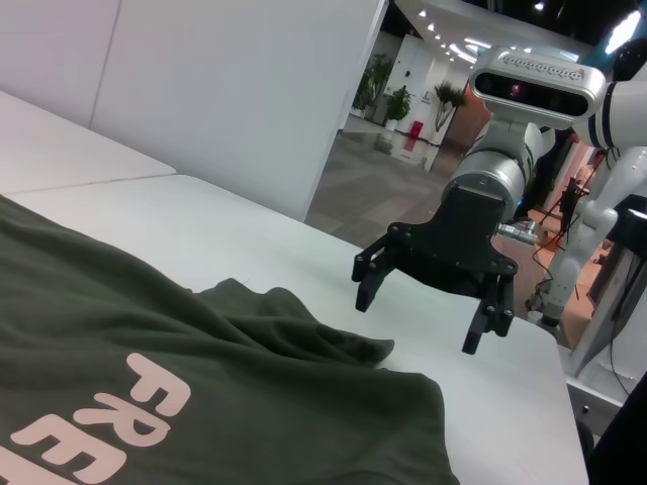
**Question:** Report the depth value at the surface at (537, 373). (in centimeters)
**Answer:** Approximately 64.7 cm.

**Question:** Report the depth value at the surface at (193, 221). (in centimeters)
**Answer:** Approximately 72.9 cm.

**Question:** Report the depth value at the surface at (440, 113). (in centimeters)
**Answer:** Approximately 571.6 cm.

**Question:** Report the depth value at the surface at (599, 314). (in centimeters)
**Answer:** Approximately 203.1 cm.

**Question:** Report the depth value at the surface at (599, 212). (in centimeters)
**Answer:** Approximately 181.4 cm.

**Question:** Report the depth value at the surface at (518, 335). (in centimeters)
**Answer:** Approximately 74.6 cm.

